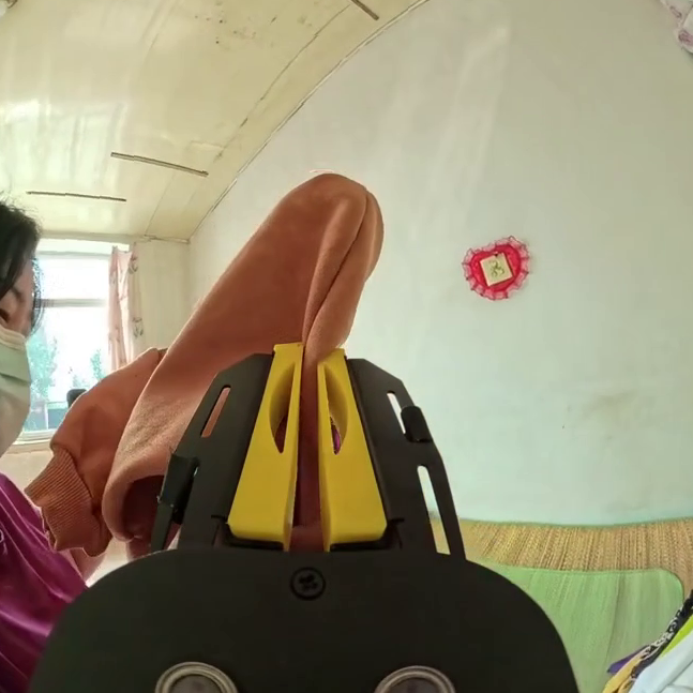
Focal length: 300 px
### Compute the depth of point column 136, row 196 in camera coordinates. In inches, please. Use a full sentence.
The camera sees point column 136, row 196 at a depth of 99.9 in.

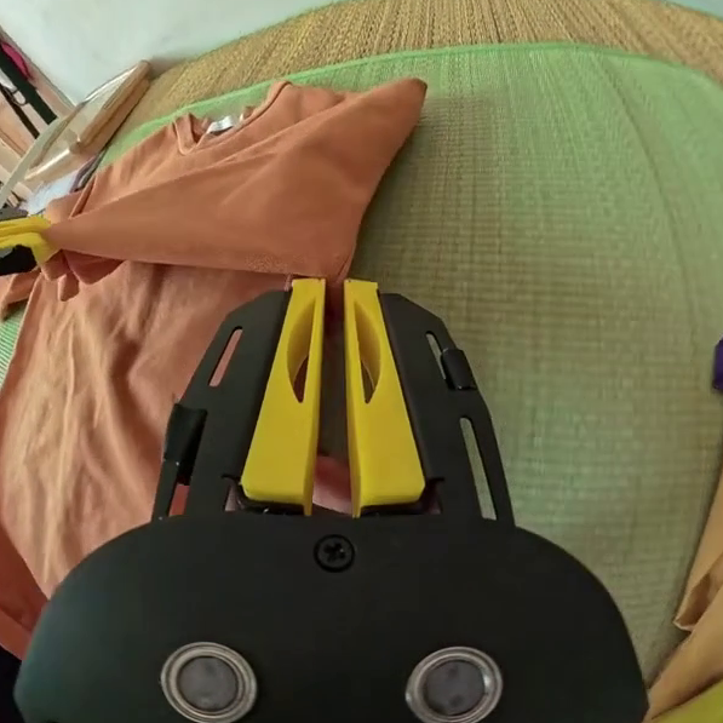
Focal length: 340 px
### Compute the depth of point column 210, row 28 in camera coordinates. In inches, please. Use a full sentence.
The camera sees point column 210, row 28 at a depth of 17.9 in.

